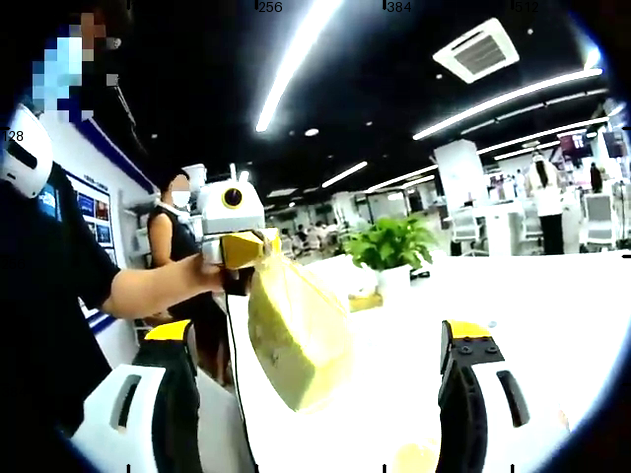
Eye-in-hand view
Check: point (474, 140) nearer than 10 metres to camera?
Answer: yes
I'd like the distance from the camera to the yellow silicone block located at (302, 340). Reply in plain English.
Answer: Approximately 0.08 metres.
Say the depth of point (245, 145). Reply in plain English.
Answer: Somewhere near 3.21 metres.
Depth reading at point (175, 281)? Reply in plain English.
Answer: Approximately 0.25 metres.
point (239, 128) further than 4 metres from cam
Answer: no
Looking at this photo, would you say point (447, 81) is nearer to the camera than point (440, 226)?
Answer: yes
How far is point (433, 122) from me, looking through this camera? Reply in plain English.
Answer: 3.33 metres.
